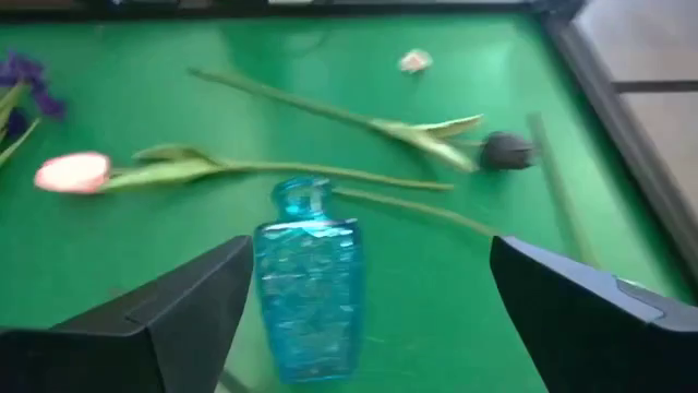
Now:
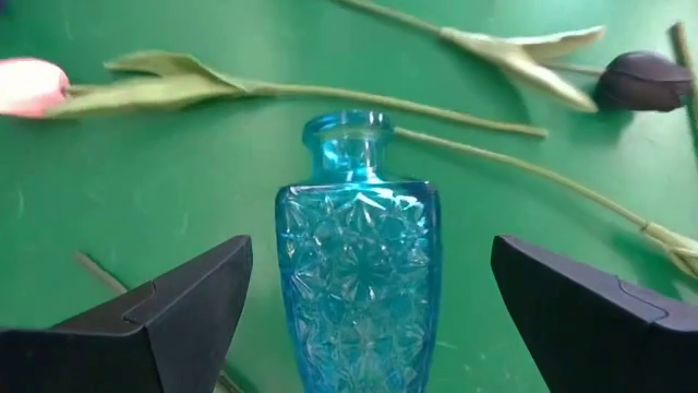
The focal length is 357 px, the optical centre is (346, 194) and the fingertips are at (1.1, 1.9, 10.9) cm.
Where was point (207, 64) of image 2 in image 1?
[206, 152]
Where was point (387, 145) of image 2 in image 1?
[332, 200]
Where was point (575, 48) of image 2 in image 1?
[463, 130]
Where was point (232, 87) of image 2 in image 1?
[224, 166]
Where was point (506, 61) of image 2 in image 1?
[415, 141]
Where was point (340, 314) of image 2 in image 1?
[296, 302]
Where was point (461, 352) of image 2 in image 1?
[388, 344]
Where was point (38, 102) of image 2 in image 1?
[91, 181]
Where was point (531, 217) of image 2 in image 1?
[438, 247]
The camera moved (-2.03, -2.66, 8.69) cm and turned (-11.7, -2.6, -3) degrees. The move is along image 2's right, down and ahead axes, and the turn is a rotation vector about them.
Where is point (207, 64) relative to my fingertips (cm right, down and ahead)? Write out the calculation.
In image 1: (206, 152)
Lens distortion: small
Without the rotation = (206, 152) rotated by (11.7, 2.6, 3) degrees = (223, 69)
Parallax in x = 223 - 207 = 16 px
Pixels from centre = 223 - 346 = -123 px
Depth = (focal length · move right - pixels from centre · move ahead) / parallax = (357 · (-2.03) - (-123) · 8.69) / 16 = (-724.71 - (-1068.87)) / 16 = 344.16 / 16 = 21.5 cm
Right of the camera = (x - centre x) · depth / focal length = (207 - 346) · 21.5 / 357 = -8.4 cm
Down from the camera = (y - centre y) · depth / focal length = (64 - 194) · 21.5 / 357 = -7.8 cm
From the fingertips = (right, down, depth) - fingertips = (-8.4, -7.8, 21.5) - (1.1, 1.9, 10.9) = (-9.5, -9.7, 10.6) cm
Between the fingers? no
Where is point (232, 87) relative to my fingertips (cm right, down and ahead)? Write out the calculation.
In image 1: (224, 166)
Lens distortion: small
Without the rotation = (224, 166) rotated by (11.7, 2.6, 3) degrees = (241, 85)
Parallax in x = 241 - 232 = 9 px, too small to triangulate
Estimated depth ≈ 21.5 cm
Right of the camera = (x - centre x) · depth / focal length = (232 - 346) · 21.5 / 357 = -6.9 cm
Down from the camera = (y - centre y) · depth / focal length = (87 - 194) · 21.5 / 357 = -6.4 cm
From the fingertips = (right, down, depth) - fingertips = (-6.9, -6.4, 21.5) - (1.1, 1.9, 10.9) = (-8.0, -8.3, 10.6) cm
Between the fingers? no
